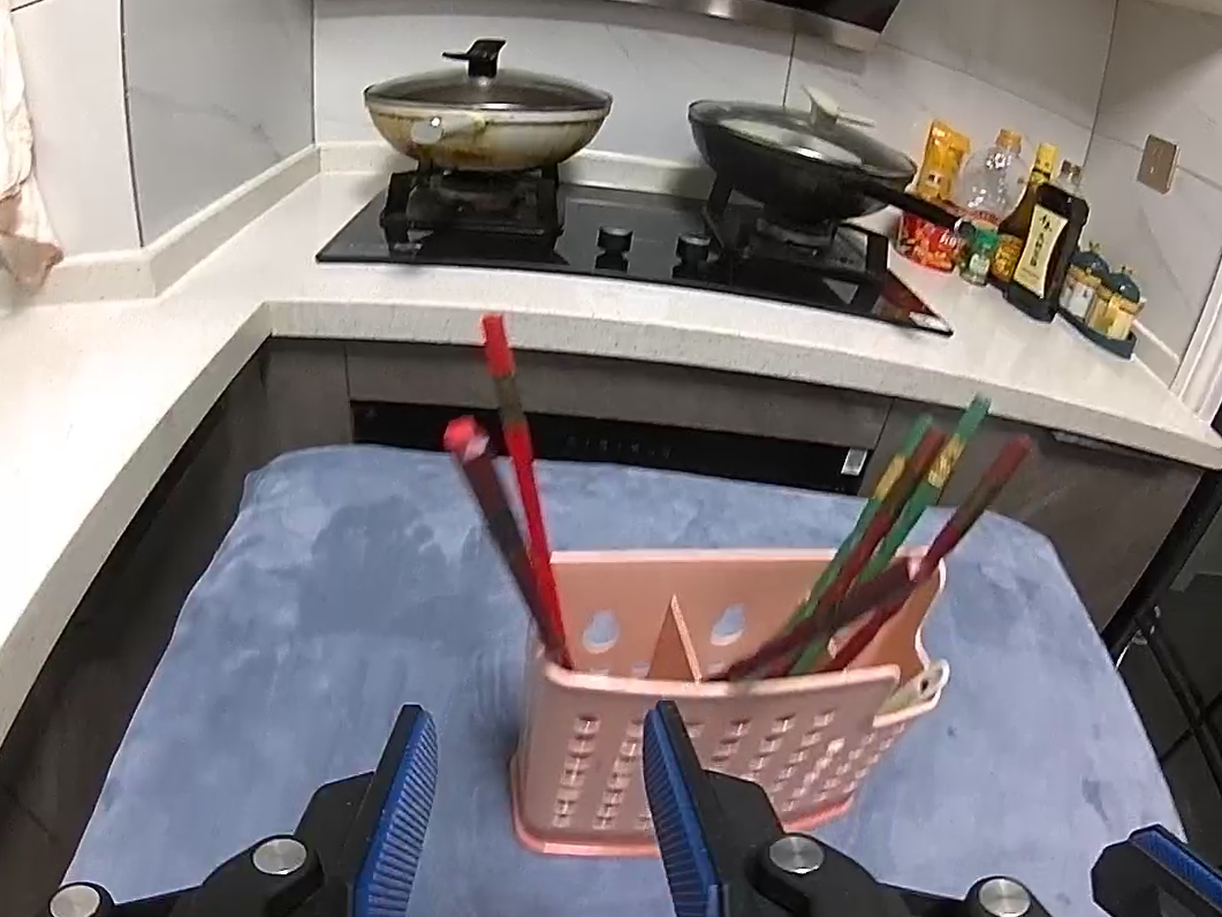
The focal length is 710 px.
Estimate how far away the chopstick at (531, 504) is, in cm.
23.9
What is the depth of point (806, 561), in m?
0.28
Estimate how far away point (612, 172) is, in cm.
106.7
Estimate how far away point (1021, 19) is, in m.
0.79
